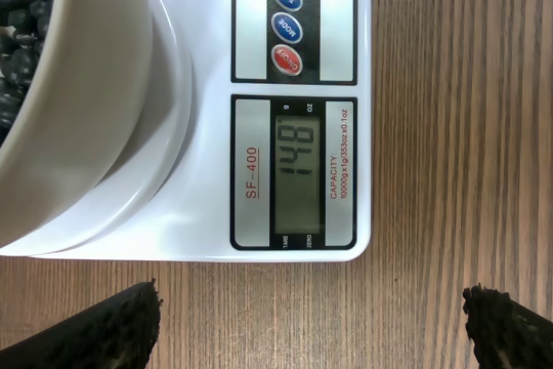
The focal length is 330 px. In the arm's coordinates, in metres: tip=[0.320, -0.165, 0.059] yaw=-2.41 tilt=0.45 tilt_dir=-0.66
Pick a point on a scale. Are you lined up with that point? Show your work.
Scale: pixel (301, 255)
Going straight down, the gripper lands at: (329, 259)
Gap right in the image ≈ -0.012 m
Gap up in the image ≈ 0.001 m
Image right, in the arm's axes = (cos(yaw), sin(yaw)) = (cos(-2.41), sin(-2.41)) = (-0.744, -0.668)
Image up, in the arm's axes = (-sin(yaw), cos(yaw)) = (0.668, -0.744)
Move = gap right × image right + gap up × image up = -0.012 × (-0.744, -0.668) + 0.001 × (0.668, -0.744) = (0.010, 0.007) m
Target = tip + move = (0.320, -0.165) + (0.010, 0.007) = (0.330, -0.158) m
Length of the move = √(0.010² + 0.007²) = 0.012 m
Lined up (within 0.02 m)? 0.012 < 0.02, so yes
